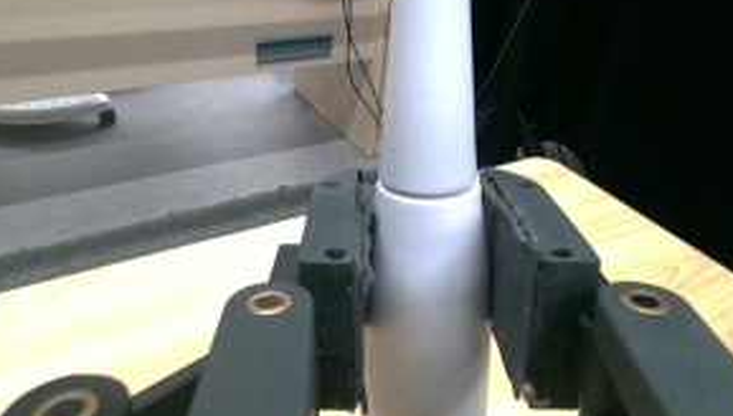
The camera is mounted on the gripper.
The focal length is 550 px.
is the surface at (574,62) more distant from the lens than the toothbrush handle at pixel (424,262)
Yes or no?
yes
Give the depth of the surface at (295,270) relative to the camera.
8.7cm
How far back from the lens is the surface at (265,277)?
38.3cm
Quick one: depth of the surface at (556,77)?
139.4cm
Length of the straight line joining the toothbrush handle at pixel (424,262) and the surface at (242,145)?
161.9cm
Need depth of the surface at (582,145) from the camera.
141.2cm
